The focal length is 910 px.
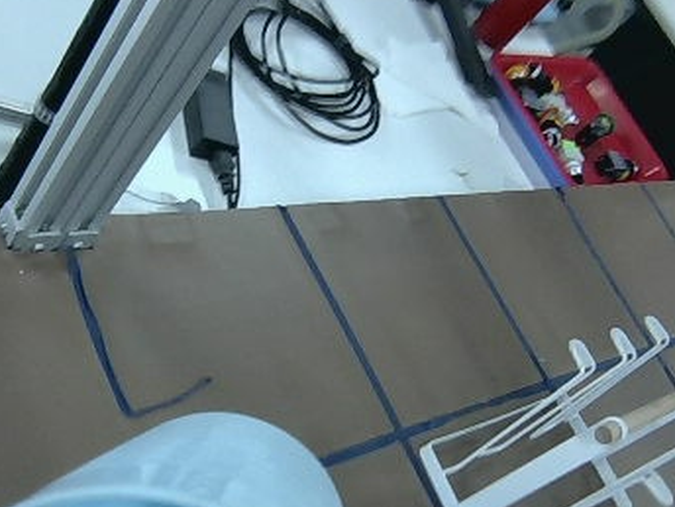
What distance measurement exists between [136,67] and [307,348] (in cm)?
31.4

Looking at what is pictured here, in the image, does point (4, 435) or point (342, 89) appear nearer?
point (4, 435)

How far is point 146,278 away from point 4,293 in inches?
4.53

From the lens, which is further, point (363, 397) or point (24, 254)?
point (363, 397)

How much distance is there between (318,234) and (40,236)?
293 mm

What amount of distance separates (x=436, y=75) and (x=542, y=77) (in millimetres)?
208

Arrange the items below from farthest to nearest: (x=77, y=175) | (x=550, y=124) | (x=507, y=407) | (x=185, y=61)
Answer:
(x=550, y=124) > (x=507, y=407) > (x=77, y=175) > (x=185, y=61)

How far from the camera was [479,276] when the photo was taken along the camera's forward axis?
97.3cm

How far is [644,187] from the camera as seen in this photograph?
1.344m

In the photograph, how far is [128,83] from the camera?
52.8 centimetres

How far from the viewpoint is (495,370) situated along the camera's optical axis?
0.897 m

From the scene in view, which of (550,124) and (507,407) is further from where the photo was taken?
(550,124)

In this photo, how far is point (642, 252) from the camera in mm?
1231

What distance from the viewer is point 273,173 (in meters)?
0.989

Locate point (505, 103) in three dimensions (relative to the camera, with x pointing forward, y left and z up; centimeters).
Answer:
(135.6, -24.3, 21.6)

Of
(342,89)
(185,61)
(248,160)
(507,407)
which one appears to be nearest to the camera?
(185,61)

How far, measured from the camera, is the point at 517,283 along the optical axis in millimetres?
1005

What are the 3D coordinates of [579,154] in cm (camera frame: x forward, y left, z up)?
(139.1, -36.1, 14.6)

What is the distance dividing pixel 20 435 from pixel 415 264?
18.10 inches

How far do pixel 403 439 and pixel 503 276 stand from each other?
29.4 centimetres

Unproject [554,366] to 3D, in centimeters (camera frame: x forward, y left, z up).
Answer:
(96.2, -22.9, -11.9)

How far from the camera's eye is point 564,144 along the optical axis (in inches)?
54.13

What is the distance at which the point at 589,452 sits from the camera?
0.651m
